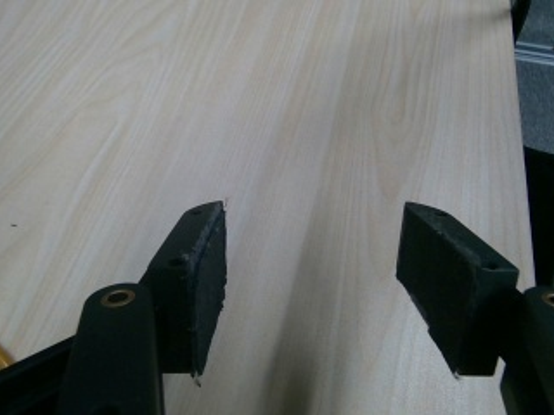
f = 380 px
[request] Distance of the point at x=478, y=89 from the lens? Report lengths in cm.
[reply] 23.0 centimeters
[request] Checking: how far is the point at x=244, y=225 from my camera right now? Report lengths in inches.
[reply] 7.3 inches
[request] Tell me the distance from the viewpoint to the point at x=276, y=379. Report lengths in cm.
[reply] 15.2 centimeters
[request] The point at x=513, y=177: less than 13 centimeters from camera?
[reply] No
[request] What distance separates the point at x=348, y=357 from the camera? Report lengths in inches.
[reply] 6.1 inches
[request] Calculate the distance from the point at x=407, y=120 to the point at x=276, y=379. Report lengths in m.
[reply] 0.158 meters
